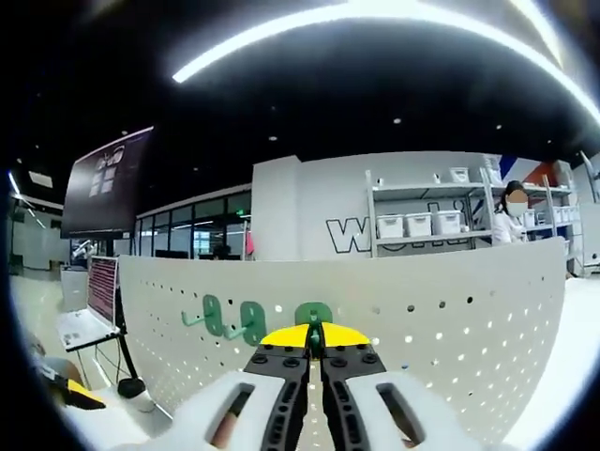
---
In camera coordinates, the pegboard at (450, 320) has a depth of eleven centimetres.
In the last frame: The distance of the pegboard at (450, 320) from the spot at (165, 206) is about five hundred forty-nine centimetres.
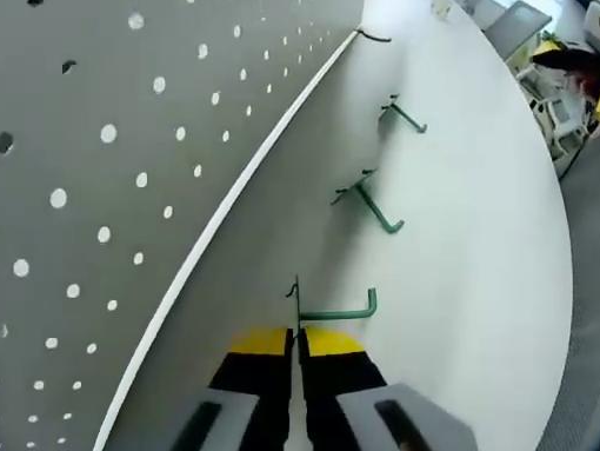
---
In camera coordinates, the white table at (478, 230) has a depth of sixteen centimetres.
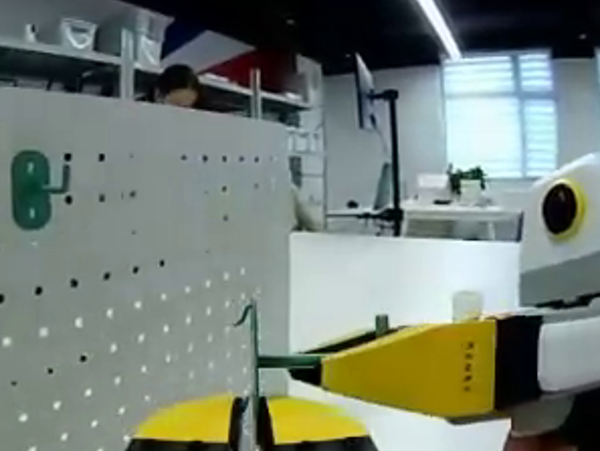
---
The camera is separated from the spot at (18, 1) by two hundred fourteen centimetres.
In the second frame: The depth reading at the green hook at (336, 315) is fourteen centimetres.
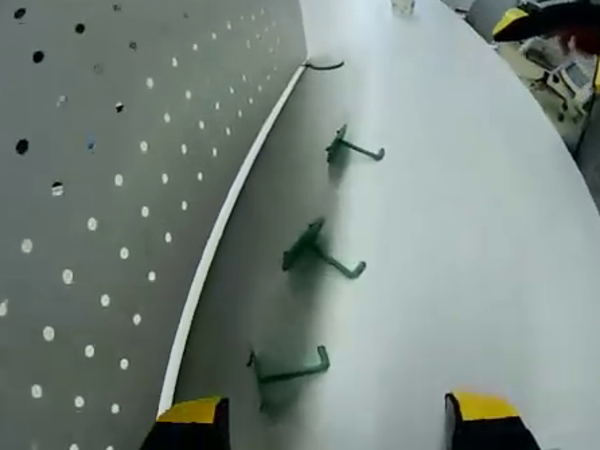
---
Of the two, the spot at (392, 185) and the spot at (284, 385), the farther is the spot at (392, 185).
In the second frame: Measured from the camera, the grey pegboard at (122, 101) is six centimetres away.
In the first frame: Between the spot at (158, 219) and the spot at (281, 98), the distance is four hundred fifty-seven centimetres.
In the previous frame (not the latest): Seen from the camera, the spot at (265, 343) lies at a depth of forty-four centimetres.
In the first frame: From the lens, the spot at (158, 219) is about four hundred sixteen centimetres away.
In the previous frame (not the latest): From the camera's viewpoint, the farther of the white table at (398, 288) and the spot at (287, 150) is the white table at (398, 288).
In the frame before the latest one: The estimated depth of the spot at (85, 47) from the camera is two hundred thirty centimetres.
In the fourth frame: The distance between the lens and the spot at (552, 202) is eighteen centimetres.
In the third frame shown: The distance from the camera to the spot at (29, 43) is one hundred eighty-four centimetres.
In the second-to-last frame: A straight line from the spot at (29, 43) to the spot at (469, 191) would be three hundred sixty-seven centimetres long.
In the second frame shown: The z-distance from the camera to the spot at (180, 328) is thirteen centimetres.
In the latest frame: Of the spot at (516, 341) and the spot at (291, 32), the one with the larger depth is the spot at (291, 32).
